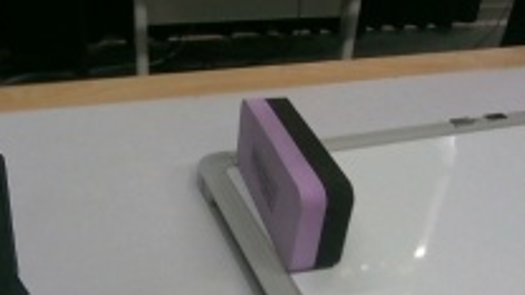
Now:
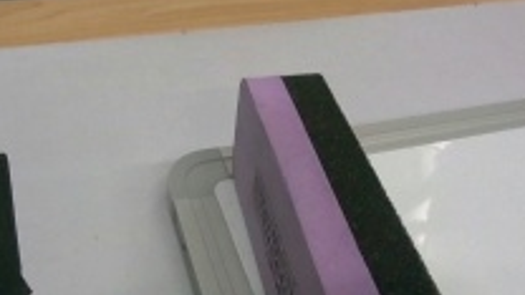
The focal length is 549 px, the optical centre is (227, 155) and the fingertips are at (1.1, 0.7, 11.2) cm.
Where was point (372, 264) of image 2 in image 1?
[321, 178]
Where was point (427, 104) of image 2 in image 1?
[365, 131]
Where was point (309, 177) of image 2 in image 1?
[282, 135]
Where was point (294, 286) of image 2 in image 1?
[276, 190]
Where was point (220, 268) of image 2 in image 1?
[233, 204]
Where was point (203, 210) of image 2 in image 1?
[220, 180]
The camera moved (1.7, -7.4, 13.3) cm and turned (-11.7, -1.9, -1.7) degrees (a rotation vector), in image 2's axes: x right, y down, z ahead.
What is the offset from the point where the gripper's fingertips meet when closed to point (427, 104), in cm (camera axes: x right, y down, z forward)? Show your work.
Same point in image 1: (365, 131)
Lens distortion: small
Corrected for the turn = (365, 131) rotated by (11.7, 1.9, 1.7) degrees = (391, 20)
Disparity in y = 20 − 104 = -84 px
Pixels from centre = 20 − 155 = -135 px
Depth = (focal length × move down − pixels from centre × move ahead) ÷ disparity = (549 × (-7.4) − (-135) × 13.3) ÷ (-84) = (-4062.6 − (-1795.5)) ÷ (-84) = -2267.1 ÷ (-84) = 27.0 cm
Right of the camera = (x − centre x) × depth ÷ focal length = (427 − 227) × 27.0 ÷ 549 = 9.8 cm
Down from the camera = (y − centre y) × depth ÷ focal length = (104 − 155) × 27.0 ÷ 549 = -2.5 cm
From the fingertips = (right, down, depth) − fingertips = (9.8, -2.5, 27.0) − (1.1, 0.7, 11.2) = (8.7, -3.2, 15.8) cm
Between the fingers? no
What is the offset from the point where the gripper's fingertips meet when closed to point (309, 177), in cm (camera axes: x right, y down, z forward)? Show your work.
Same point in image 1: (282, 135)
Lens distortion: small
Corrected for the turn = (282, 135) rotated by (11.7, 1.9, 1.7) degrees = (305, 22)
Disparity in y = 22 − 177 = -155 px
Pixels from centre = 22 − 155 = -133 px
Depth = (focal length × move down − pixels from centre × move ahead) ÷ disparity = (549 × (-7.4) − (-133) × 13.3) ÷ (-155) = (-4062.6 − (-1768.9)) ÷ (-155) = -2293.7 ÷ (-155) = 14.8 cm
Right of the camera = (x − centre x) × depth ÷ focal length = (309 − 227) × 14.8 ÷ 549 = 2.2 cm
Down from the camera = (y − centre y) × depth ÷ focal length = (177 − 155) × 14.8 ÷ 549 = 0.6 cm
From the fingertips = (right, down, depth) − fingertips = (2.2, 0.6, 14.8) − (1.1, 0.7, 11.2) = (1.1, -0.1, 3.6) cm
Between the fingers? no
